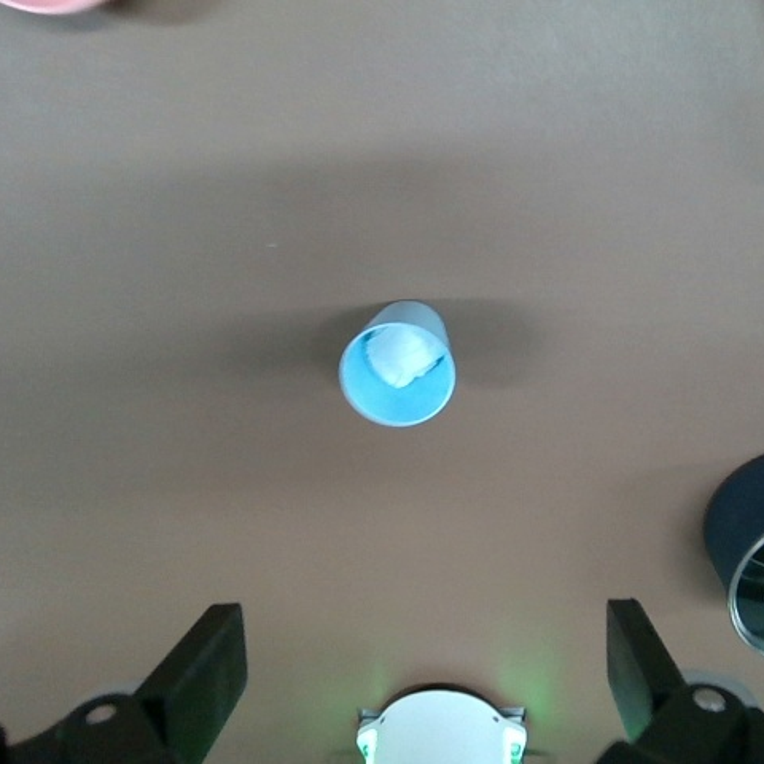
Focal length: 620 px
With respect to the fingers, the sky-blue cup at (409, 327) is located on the left.
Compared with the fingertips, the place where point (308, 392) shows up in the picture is higher.
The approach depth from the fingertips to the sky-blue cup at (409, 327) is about 27.6 centimetres.
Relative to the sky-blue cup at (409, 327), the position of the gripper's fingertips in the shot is lower.
